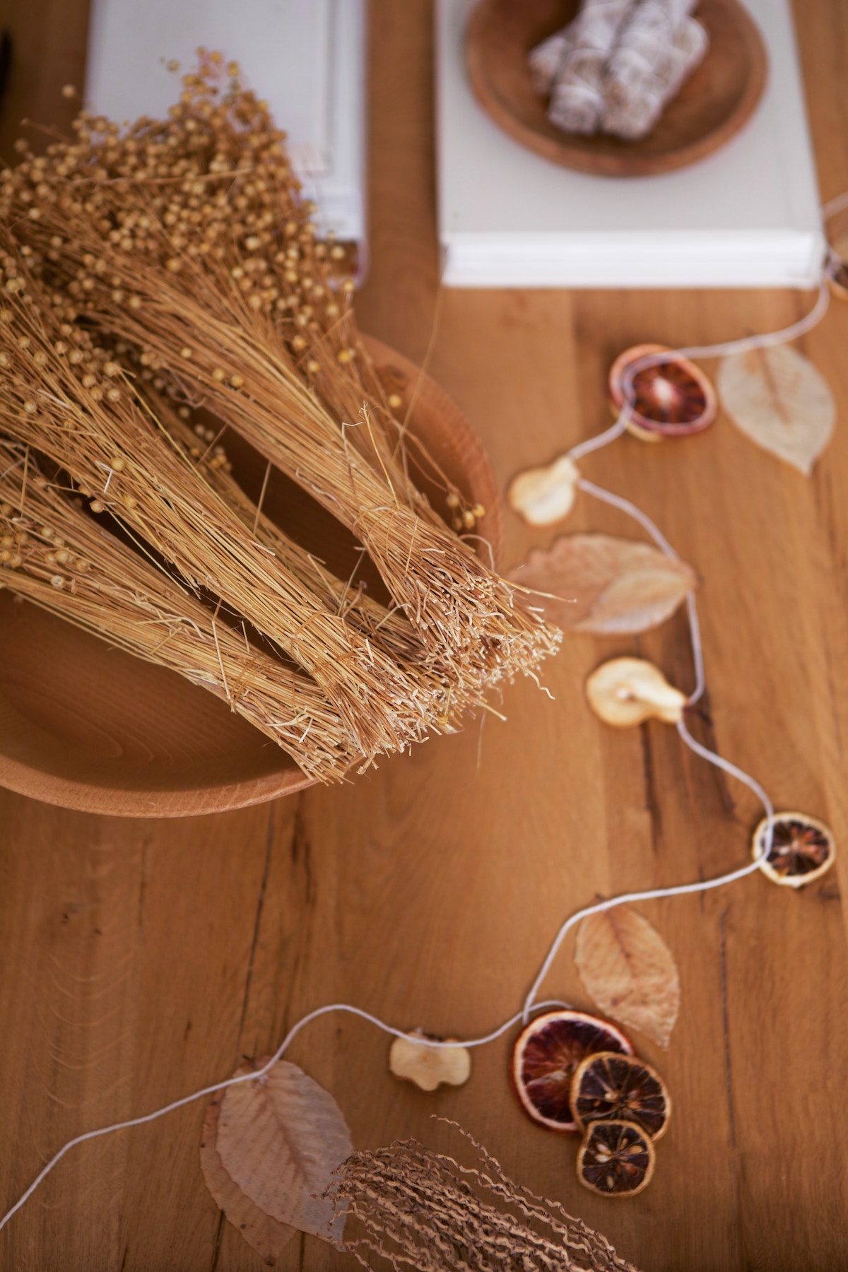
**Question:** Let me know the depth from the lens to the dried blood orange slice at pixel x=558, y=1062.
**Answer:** ~64.2cm

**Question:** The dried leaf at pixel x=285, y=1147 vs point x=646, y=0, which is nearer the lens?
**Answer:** the dried leaf at pixel x=285, y=1147

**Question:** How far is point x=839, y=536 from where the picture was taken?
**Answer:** ~75.1cm

